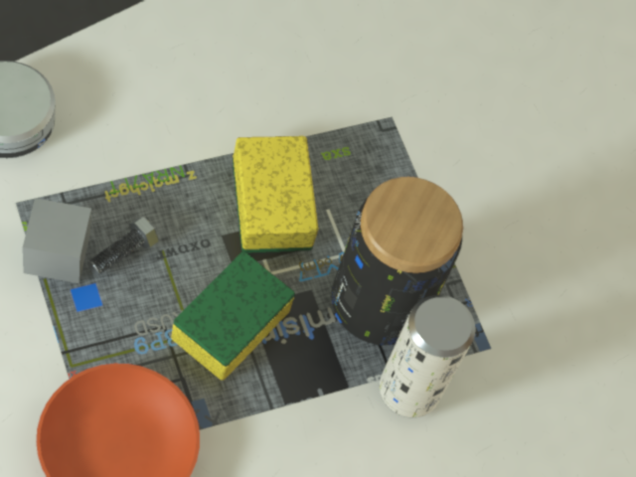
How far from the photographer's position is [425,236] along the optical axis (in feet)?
4.06

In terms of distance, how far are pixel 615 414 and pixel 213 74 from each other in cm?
47.7

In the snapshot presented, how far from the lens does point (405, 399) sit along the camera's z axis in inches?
50.91

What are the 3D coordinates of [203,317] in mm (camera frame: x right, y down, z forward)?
(-95, 65, 1303)

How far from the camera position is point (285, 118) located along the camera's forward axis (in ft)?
4.75

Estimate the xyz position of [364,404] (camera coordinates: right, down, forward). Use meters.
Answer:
(0.039, 0.140, 1.326)

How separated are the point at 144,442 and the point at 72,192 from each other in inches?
9.51

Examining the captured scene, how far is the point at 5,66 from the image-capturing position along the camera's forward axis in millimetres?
1390

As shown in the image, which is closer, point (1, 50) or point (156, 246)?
point (156, 246)

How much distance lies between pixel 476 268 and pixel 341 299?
145mm

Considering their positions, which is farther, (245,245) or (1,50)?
(1,50)

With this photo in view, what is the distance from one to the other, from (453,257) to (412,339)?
8.0 centimetres

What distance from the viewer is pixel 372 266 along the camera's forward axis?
4.083 ft

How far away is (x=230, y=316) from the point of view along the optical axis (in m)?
1.31

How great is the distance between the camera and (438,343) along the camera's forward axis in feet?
3.98

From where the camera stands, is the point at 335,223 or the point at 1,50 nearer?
the point at 335,223

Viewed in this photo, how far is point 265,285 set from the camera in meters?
1.32
